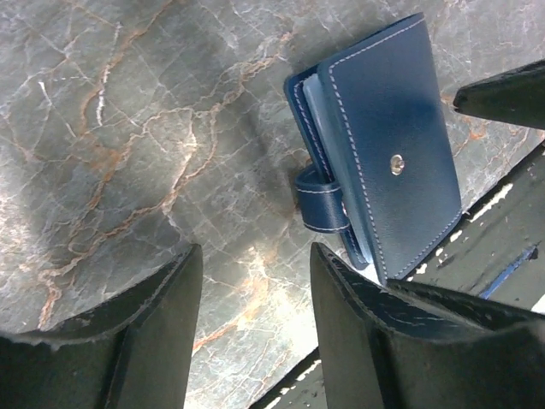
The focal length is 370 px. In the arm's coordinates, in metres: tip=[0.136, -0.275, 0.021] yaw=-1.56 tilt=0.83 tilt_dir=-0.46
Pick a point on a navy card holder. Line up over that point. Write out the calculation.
Navy card holder: pixel (377, 190)
Spot straight below the gripper: (239, 244)
Gap right in the image ~ 0.051 m
Gap up in the image ~ 0.023 m
Image right, in the arm's axes = (cos(yaw), sin(yaw)) = (cos(-1.56), sin(-1.56)) = (0.011, -1.000)
Image up, in the arm's axes = (-sin(yaw), cos(yaw)) = (1.000, 0.011)
Move = gap right * image right + gap up * image up = 0.051 * (0.011, -1.000) + 0.023 * (1.000, 0.011) = (0.024, -0.051) m
Goal = tip + move = (0.136, -0.275) + (0.024, -0.051) = (0.160, -0.326) m
Distance to move = sqrt(0.024**2 + (-0.051)**2) = 0.056 m
Lined up to begin with (within 0.02 m)? 0.056 >= 0.02, so no
